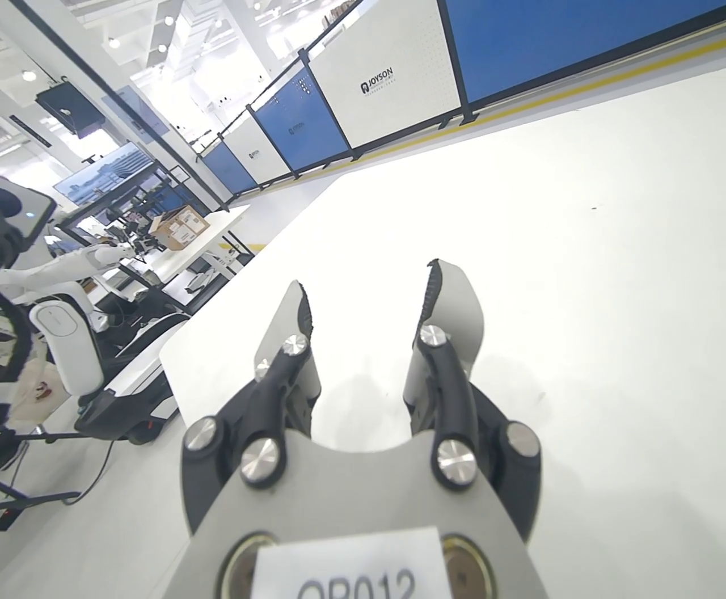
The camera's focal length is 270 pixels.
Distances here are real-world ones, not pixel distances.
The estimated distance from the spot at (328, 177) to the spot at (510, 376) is ten feet.
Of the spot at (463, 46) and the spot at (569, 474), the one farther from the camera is the spot at (463, 46).
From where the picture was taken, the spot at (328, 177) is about nine feet away.
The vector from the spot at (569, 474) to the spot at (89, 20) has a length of twenty feet.
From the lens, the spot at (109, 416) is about four feet away.
